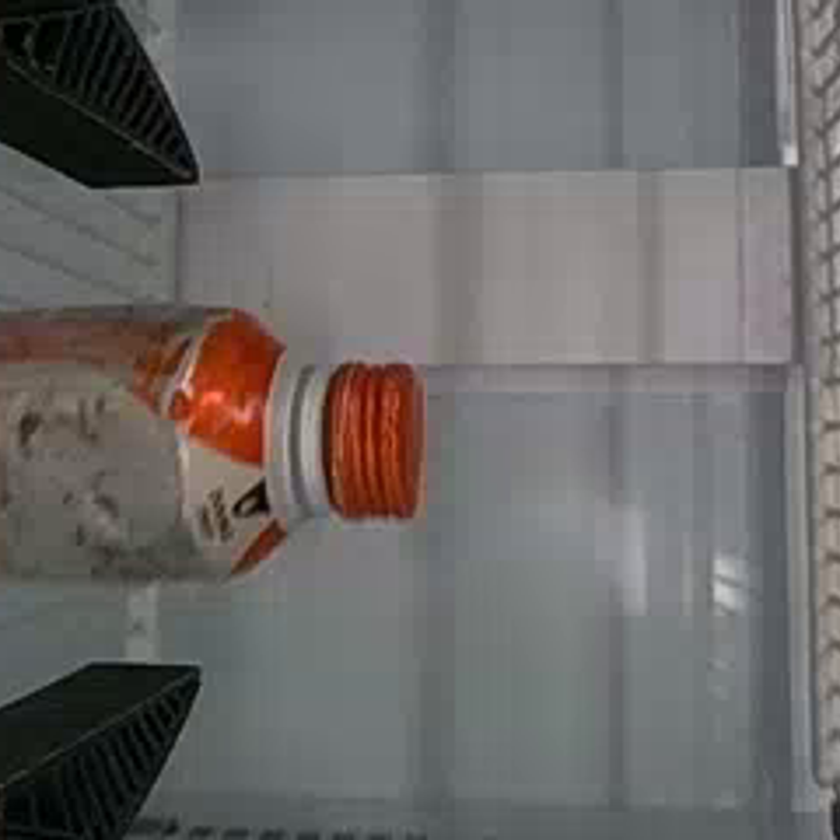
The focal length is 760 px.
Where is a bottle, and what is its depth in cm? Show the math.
Location: (110, 446)
Edge pixels: (134, 309), (134, 579)
Size in pixels = 579 − 309 = 270 px
True size ≈ 5.9 cm
Distance = focal length × true size / size in pixels = 760 × 5.9 / 270 = 16.6 cm
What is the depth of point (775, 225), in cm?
31.6
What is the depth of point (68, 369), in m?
0.158
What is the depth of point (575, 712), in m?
0.318
